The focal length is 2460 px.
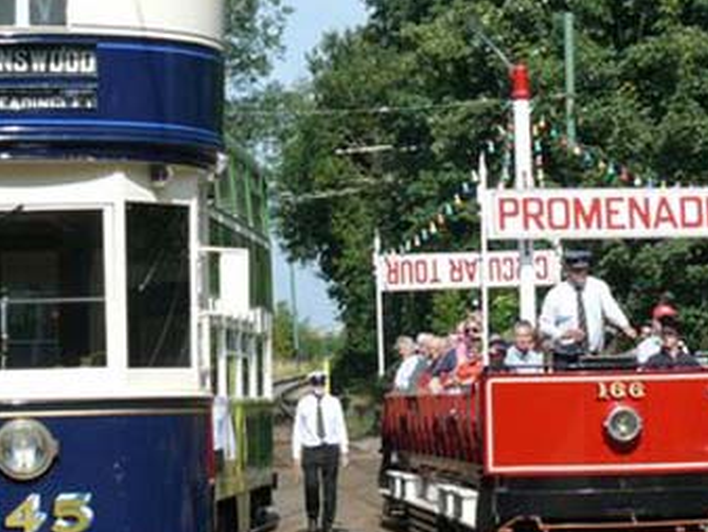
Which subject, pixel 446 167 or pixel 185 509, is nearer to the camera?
pixel 185 509

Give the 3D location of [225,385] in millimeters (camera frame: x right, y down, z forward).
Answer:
(-1098, 1025, 21246)

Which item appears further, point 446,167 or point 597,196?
point 446,167

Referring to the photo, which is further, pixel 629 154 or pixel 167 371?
pixel 629 154

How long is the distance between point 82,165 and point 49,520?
69.7 inches

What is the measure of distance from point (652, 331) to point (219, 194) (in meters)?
4.66

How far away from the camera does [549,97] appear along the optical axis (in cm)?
4112

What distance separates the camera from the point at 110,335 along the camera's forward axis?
12.4 meters

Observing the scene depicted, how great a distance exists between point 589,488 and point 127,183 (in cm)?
743

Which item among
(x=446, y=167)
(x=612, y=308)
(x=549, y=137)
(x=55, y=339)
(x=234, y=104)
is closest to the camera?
(x=55, y=339)

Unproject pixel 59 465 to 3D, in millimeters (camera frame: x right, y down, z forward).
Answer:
(-1445, 980, 12232)

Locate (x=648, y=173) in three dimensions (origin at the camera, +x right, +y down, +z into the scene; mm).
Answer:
(4730, -1483, 39371)

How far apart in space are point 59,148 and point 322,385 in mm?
13408

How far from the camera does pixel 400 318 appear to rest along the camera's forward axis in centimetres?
6690

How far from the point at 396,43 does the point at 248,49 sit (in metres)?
8.11

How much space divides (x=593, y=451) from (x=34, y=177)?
7579 mm

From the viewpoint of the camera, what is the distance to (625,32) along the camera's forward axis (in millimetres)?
42540

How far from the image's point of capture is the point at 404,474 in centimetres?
2528

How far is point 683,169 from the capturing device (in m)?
39.1

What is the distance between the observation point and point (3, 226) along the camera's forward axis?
12488 mm

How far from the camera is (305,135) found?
78277 mm

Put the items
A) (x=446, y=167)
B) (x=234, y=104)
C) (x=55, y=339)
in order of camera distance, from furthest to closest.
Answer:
(x=234, y=104), (x=446, y=167), (x=55, y=339)

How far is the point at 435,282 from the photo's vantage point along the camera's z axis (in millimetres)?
31747
